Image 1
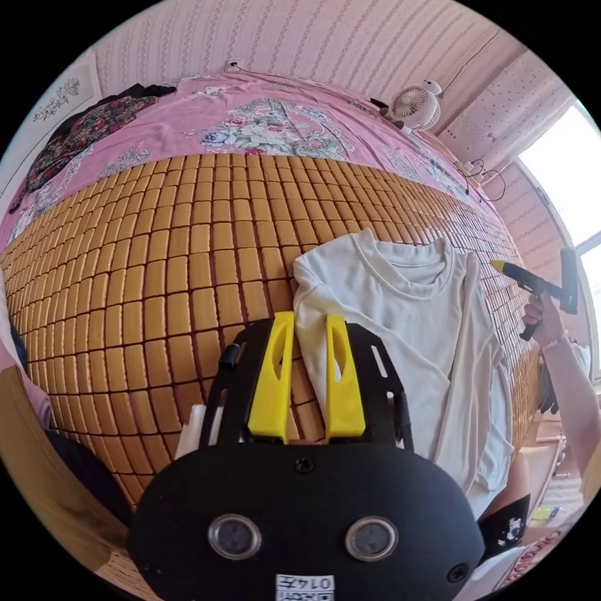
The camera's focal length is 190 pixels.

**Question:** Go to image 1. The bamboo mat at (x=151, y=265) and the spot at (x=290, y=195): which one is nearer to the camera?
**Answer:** the bamboo mat at (x=151, y=265)

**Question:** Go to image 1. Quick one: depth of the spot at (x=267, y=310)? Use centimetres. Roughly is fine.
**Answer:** 19 cm

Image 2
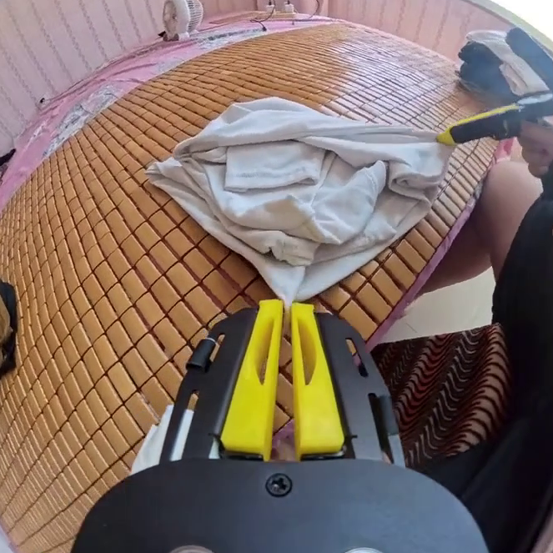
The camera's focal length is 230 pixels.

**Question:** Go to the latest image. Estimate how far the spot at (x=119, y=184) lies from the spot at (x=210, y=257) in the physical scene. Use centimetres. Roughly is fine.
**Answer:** 24 cm

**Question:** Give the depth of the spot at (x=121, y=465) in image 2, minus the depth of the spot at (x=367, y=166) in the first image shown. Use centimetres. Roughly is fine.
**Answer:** -18 cm

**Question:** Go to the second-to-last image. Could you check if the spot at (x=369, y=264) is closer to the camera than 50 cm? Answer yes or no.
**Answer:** yes

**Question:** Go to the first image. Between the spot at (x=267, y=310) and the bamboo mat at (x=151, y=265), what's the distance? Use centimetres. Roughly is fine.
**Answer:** 14 cm

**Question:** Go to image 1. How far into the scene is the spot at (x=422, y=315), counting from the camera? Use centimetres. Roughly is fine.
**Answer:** 24 cm

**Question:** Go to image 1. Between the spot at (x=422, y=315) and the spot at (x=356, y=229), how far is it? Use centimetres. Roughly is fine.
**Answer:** 15 cm

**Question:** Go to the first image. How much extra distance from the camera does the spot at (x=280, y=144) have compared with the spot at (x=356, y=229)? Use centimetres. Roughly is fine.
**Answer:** 5 cm

